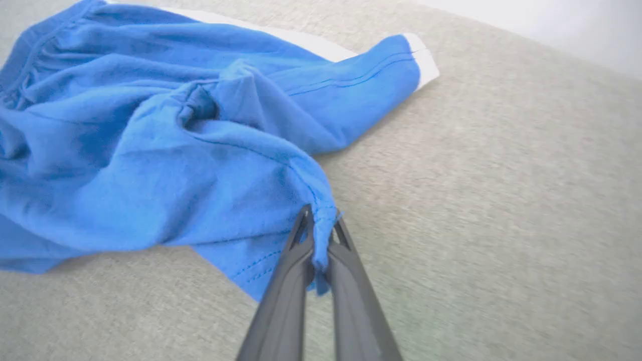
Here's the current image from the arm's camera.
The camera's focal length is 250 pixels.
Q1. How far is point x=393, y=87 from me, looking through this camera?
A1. It's 16.7 cm away.

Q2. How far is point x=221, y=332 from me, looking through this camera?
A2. It's 13.3 cm away.

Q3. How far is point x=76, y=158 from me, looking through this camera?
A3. It's 13.2 cm away.

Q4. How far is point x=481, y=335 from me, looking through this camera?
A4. It's 12.8 cm away.

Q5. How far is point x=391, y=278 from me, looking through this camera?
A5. It's 13.9 cm away.

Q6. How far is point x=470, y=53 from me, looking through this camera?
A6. It's 21.6 cm away.

